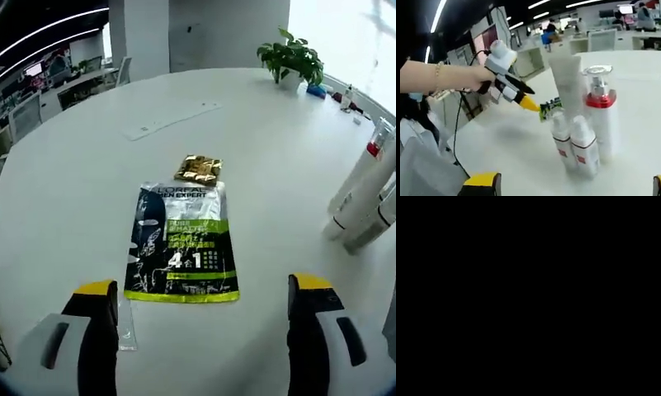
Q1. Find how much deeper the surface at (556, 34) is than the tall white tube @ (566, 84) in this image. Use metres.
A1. About 2.749 meters.

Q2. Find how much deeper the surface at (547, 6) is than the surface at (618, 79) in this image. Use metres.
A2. About 4.622 meters.

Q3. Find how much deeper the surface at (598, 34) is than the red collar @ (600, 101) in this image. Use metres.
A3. About 1.424 meters.

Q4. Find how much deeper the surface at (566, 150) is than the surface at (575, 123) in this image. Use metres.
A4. About 0.035 meters.

